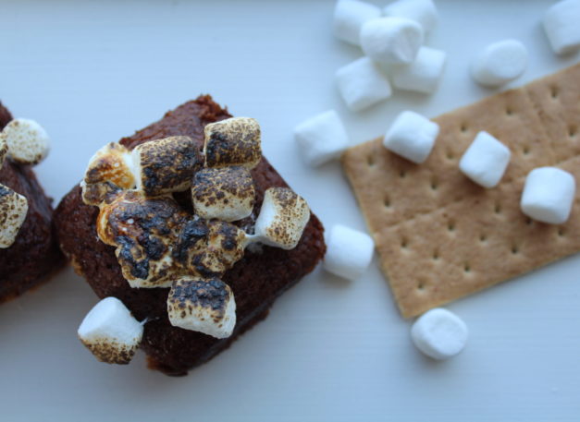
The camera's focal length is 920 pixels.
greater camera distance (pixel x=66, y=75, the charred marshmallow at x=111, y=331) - pixel x=66, y=75
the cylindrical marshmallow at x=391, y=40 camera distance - 28 centimeters
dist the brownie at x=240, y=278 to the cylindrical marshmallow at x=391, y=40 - 9 centimeters
